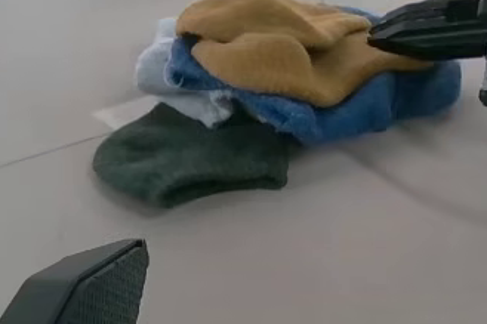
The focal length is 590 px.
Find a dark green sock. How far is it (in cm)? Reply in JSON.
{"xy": [165, 160], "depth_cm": 29.4}
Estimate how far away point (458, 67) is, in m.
0.366
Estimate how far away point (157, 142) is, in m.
0.306
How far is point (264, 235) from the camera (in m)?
0.271
